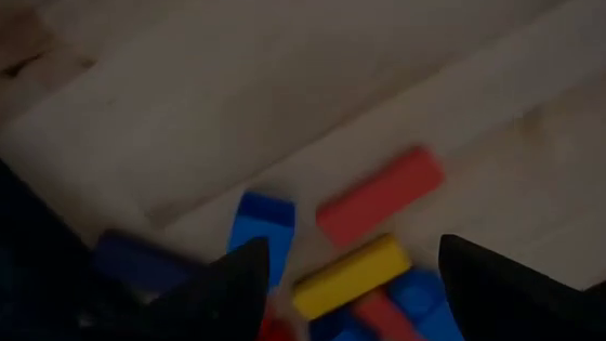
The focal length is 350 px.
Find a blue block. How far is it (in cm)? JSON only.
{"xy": [264, 219], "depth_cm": 18.5}
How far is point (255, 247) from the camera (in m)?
0.09
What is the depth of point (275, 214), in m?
0.19
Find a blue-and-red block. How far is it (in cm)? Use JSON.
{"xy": [416, 289], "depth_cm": 21.8}
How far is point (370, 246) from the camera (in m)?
0.22
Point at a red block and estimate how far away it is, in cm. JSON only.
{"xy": [411, 178], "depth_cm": 20.1}
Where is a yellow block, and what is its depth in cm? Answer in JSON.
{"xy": [378, 261], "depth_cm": 21.7}
